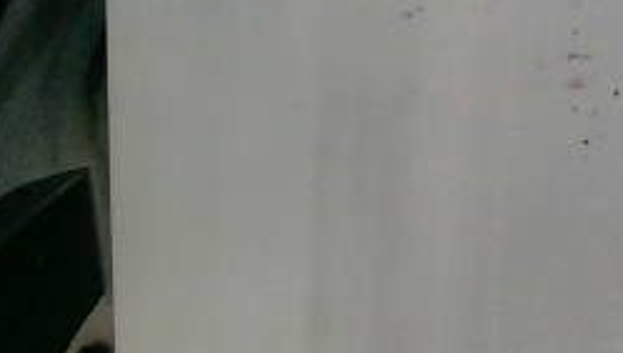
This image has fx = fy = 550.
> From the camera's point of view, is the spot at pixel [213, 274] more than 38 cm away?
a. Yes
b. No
b. No
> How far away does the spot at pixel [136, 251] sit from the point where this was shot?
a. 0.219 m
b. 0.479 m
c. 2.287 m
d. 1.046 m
a. 0.219 m
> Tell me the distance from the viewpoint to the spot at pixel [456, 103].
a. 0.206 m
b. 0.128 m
a. 0.206 m
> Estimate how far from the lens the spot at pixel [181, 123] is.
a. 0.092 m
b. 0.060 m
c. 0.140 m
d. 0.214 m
d. 0.214 m
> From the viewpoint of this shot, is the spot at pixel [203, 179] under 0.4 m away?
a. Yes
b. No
a. Yes
